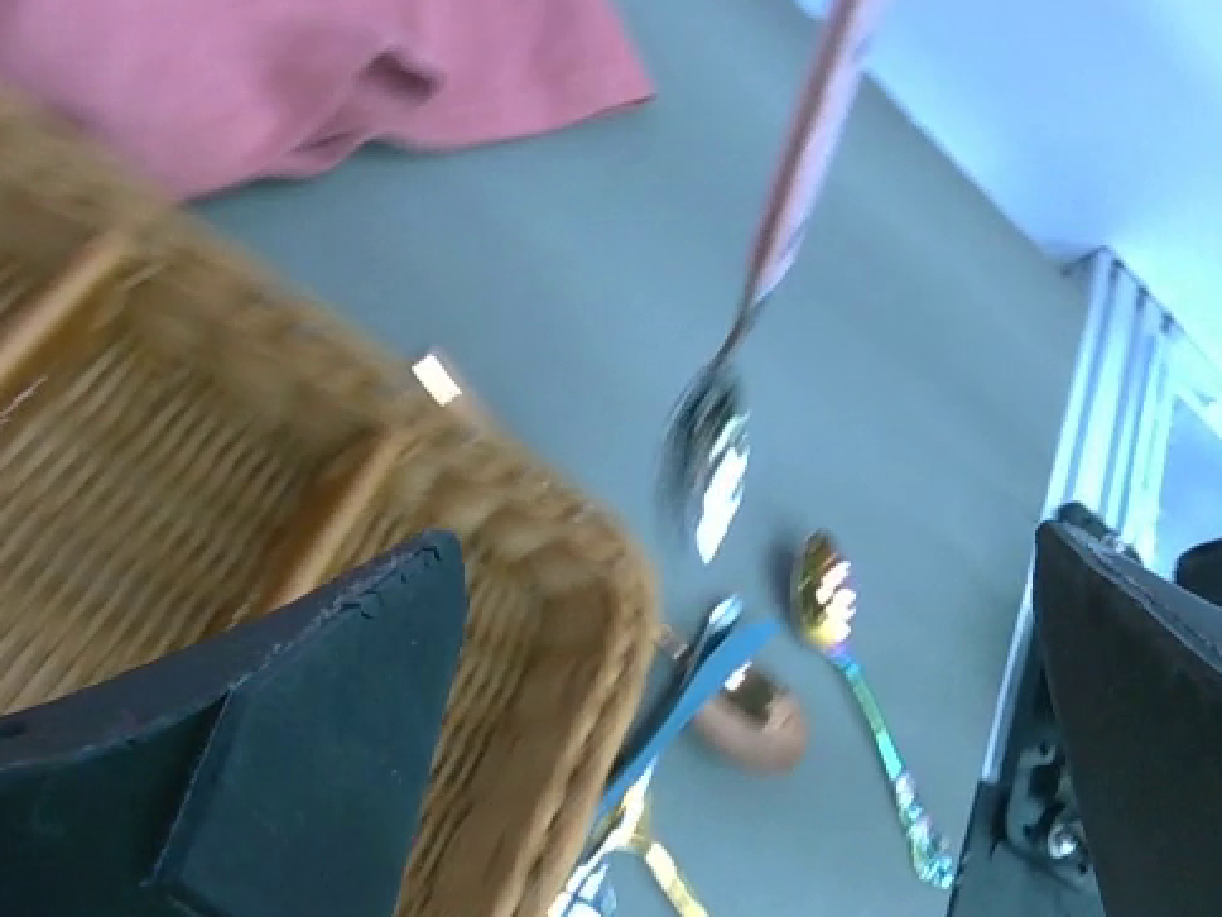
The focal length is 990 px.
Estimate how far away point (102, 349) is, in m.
0.29
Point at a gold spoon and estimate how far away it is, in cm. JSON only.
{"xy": [821, 579], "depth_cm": 42.3}
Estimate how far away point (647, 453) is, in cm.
41.0
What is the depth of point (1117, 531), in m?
0.59
